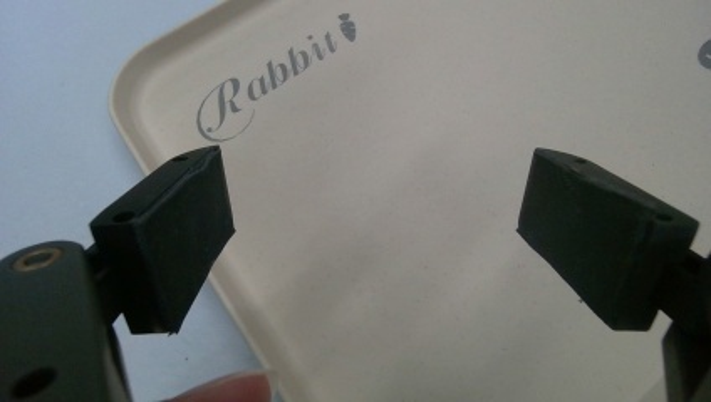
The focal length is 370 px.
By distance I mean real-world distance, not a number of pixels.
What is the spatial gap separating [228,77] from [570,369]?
20.6 centimetres

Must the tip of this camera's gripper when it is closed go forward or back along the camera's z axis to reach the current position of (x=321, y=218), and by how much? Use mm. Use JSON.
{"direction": "forward", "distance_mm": 57}

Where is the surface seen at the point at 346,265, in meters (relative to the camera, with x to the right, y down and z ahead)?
(-0.004, 0.028, 0.157)

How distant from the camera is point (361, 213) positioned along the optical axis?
165 mm

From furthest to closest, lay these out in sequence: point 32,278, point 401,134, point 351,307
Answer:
point 401,134
point 351,307
point 32,278

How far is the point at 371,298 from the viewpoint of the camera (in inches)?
5.98

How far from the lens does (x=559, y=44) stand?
191 mm

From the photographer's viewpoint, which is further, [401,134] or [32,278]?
[401,134]

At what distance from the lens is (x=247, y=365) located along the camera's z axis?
0.145 m

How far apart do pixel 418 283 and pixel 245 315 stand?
2.84 inches

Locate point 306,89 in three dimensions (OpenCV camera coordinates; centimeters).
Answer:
(-2.6, -5.8, 18.8)

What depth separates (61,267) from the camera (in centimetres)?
6.2

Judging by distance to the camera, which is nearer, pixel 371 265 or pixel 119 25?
pixel 371 265

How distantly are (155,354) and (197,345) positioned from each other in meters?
0.017

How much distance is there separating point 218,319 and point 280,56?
5.34 inches

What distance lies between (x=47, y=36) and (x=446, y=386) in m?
0.276

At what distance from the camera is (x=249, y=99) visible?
0.611 ft

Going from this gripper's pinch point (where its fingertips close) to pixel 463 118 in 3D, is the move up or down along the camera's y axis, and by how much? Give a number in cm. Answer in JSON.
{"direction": "up", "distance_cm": 3.7}

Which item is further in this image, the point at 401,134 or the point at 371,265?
the point at 401,134

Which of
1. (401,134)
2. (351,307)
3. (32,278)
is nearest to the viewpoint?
(32,278)

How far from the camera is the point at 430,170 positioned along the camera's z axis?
0.171m

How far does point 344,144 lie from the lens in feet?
0.580

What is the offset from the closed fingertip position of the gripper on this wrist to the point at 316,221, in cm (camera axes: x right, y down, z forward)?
(-2.2, 1.4, 5.6)

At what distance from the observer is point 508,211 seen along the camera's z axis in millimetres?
163

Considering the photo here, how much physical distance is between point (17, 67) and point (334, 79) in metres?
0.175

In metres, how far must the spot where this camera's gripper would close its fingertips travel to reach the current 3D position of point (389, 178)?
0.064

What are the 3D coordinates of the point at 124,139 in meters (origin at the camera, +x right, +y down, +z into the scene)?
(-0.107, -0.028, 0.167)
